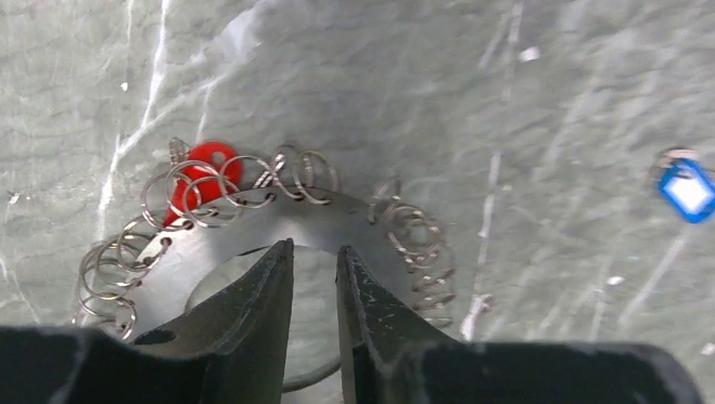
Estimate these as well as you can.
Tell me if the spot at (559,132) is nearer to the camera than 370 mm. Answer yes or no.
yes

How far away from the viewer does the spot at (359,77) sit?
Maybe 189 mm.

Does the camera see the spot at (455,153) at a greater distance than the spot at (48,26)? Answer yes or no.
yes

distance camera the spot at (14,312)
I'd say 190 mm.

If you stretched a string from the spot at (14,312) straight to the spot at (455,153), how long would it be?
I'd say 203 mm.

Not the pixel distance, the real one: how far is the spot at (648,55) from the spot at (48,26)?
The distance is about 248 mm.

